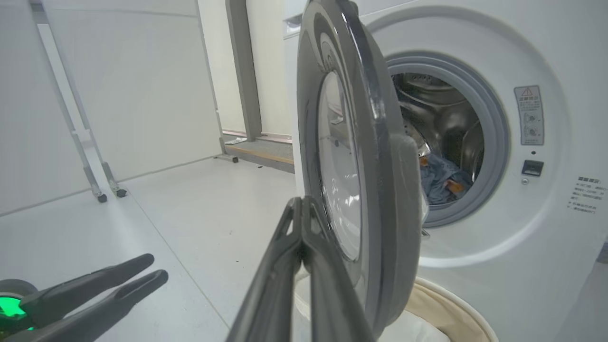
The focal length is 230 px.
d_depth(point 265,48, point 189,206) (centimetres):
52.6
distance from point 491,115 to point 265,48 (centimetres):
188.4
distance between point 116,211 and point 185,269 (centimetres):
83.2
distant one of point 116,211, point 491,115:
point 116,211
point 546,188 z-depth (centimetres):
31.4
